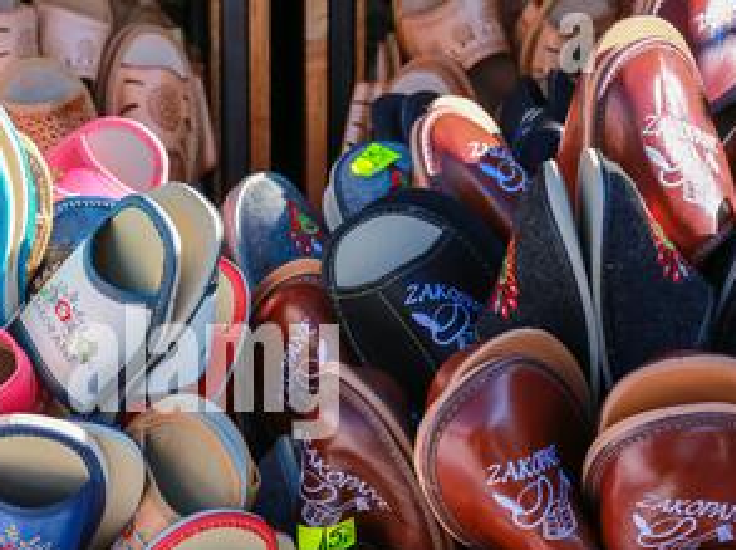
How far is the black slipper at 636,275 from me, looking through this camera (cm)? Approximately 116.8 cm.
